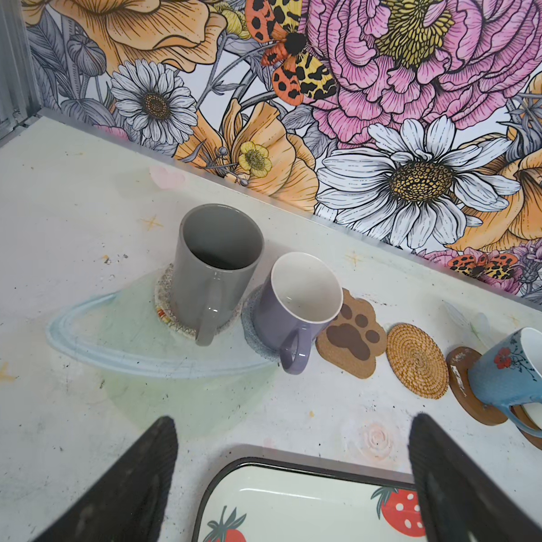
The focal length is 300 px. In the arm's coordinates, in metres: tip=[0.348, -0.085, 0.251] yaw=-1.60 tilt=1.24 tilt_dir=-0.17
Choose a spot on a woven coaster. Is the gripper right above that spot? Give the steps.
Woven coaster: pixel (166, 305)
Where the gripper would land: (183, 517)
Gap right in the image ≈ -0.061 m
Gap up in the image ≈ 0.176 m
Image right, in the arm's axes = (cos(yaw), sin(yaw)) = (cos(-1.60), sin(-1.60)) = (-0.029, -1.000)
Image up, in the arm's axes = (-sin(yaw), cos(yaw)) = (1.000, -0.029)
Move = gap right × image right + gap up × image up = -0.061 × (-0.029, -1.000) + 0.176 × (1.000, -0.029) = (0.178, 0.056) m
Target = tip + move = (0.348, -0.085) + (0.178, 0.056) = (0.526, -0.029) m
Length of the move = √(0.178² + 0.056²) = 0.187 m
Lined up (within 0.02 m)? 0.187 ≥ 0.02, so no
